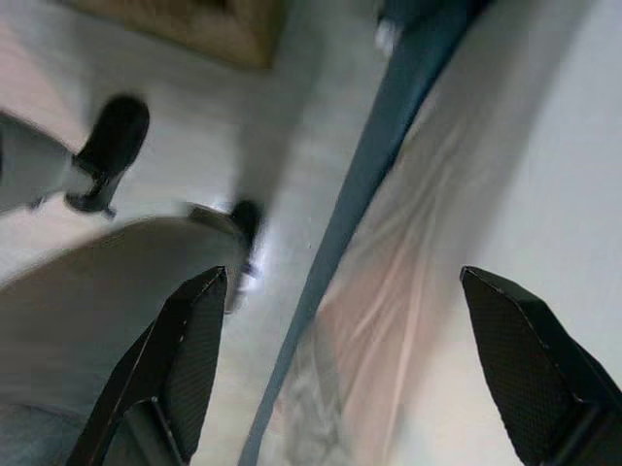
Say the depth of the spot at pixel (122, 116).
Close to 61.2 centimetres.
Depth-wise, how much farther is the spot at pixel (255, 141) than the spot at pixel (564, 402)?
Depth difference is 57.9 centimetres.
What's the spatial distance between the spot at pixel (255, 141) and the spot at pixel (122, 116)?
The distance is about 20.7 centimetres.
